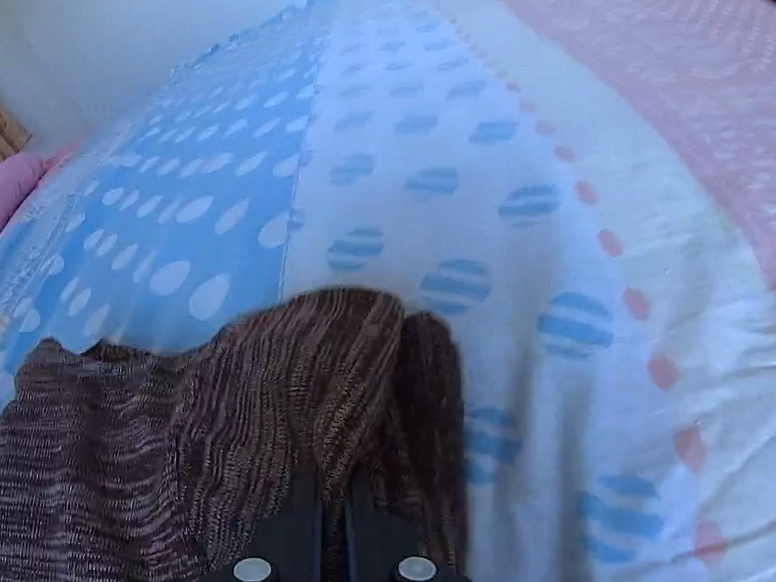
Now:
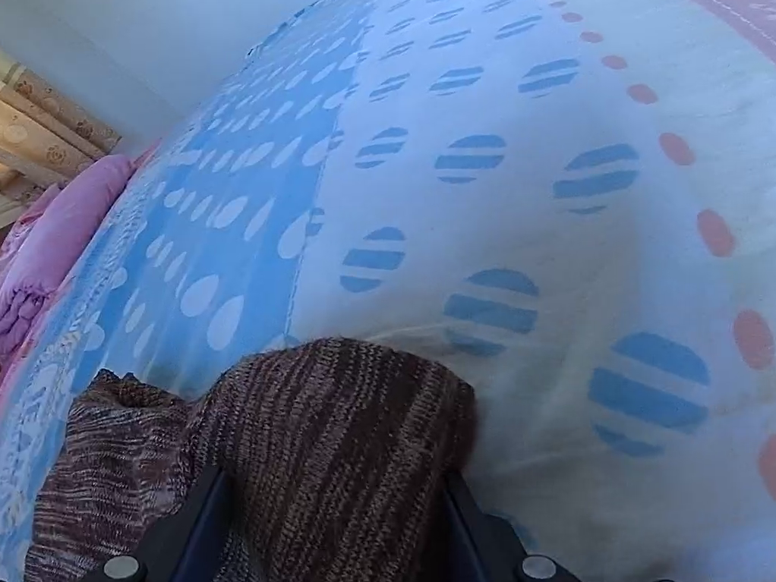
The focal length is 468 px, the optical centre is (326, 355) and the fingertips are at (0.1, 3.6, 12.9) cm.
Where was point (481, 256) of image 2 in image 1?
[446, 251]
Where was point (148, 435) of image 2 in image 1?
[138, 384]
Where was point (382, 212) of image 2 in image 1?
[359, 217]
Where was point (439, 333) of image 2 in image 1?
[418, 299]
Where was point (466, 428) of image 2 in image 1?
[450, 350]
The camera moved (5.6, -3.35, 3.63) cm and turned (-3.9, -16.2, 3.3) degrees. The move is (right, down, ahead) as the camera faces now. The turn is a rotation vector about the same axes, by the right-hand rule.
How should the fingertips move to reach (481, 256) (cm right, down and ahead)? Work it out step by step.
In image 1: (446, 251)
Lens distortion: small
Corrected for the turn = (446, 251) rotated by (3.9, 16.2, -3.3) degrees = (598, 190)
Disparity in x = 598 - 481 = 117 px
Pixels from centre = 598 - 326 = 272 px
Depth = (focal length · move right - pixels from centre · move ahead) / disparity = (468 · 5.6 - 272 · 3.63) / 117 = (2620.8 - 987.36) / 117 = 1633.44 / 117 = 14.0 cm
Right of the camera ≈ 4.9 cm
Down from the camera ≈ -3.1 cm
From the fingertips = (right, down, depth) - fingertips = (4.9, -3.1, 14.0) - (0.1, 3.6, 12.9) = (4.8, -6.7, 1.1) cm
Between the fingers? no
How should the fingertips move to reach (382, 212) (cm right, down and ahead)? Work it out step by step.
In image 1: (359, 217)
Lens distortion: small
Corrected for the turn = (359, 217) rotated by (3.9, 16.2, -3.3) degrees = (491, 166)
Disparity in x = 491 - 382 = 109 px
Pixels from centre = 491 - 326 = 165 px
Depth = (focal length · move right - pixels from centre · move ahead) / disparity = (468 · 5.6 - 165 · 3.63) / 109 = (2620.8 - 598.95) / 109 = 2021.85 / 109 = 18.5 cm
Right of the camera ≈ 2.3 cm
Down from the camera ≈ -5.9 cm
From the fingertips = (right, down, depth) - fingertips = (2.3, -5.9, 18.5) - (0.1, 3.6, 12.9) = (2.2, -9.5, 5.6) cm
Between the fingers? no
